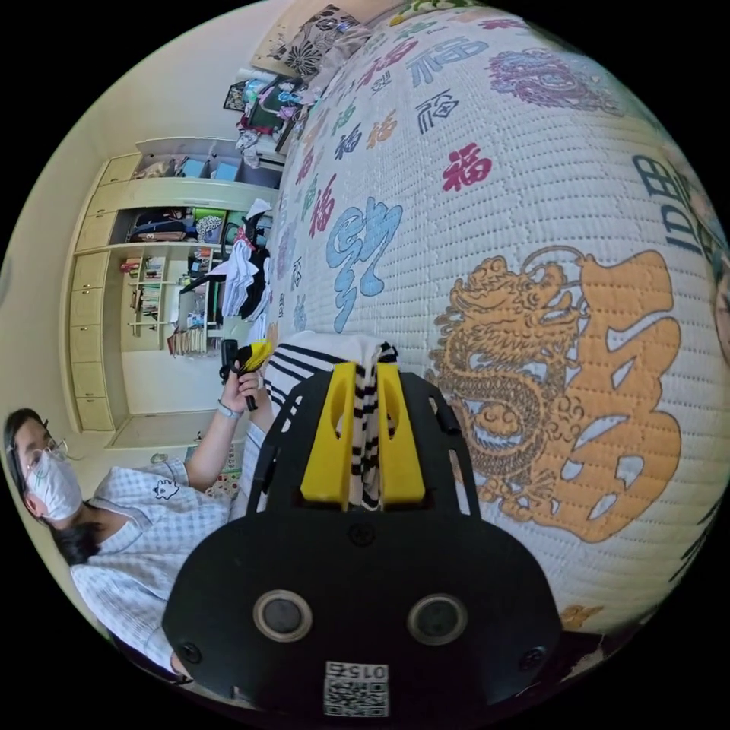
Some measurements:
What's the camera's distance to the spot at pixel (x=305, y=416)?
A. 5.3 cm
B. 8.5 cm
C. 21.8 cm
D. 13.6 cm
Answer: B
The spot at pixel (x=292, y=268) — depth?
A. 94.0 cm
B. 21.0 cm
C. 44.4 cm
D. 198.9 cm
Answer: C
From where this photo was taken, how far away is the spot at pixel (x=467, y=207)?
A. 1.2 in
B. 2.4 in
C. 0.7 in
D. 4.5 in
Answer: D
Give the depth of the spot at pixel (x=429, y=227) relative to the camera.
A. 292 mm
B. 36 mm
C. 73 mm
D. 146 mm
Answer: D
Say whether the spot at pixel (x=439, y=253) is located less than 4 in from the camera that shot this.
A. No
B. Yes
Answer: A
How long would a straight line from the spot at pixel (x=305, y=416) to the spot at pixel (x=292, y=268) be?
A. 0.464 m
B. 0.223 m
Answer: A
